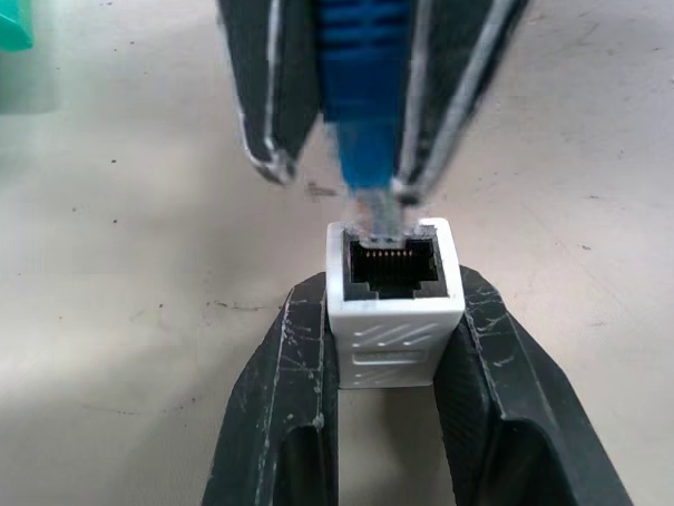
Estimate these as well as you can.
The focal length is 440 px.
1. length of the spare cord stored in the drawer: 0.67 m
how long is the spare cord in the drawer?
0.67 m
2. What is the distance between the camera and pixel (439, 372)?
8 cm
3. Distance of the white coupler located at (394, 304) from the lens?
7 cm
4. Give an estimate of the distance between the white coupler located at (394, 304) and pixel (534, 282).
5 cm
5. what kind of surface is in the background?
a pale, scuffed flat surface
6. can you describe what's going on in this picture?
two dark grippers are working over a pale surface. the lower one holds a white block with a network-style socket, while the upper one holds a blue connector with a clear tip right by the opening. a bit of something green shows in the top left corner.
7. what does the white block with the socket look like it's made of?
it looks like it's made of hard plastic.
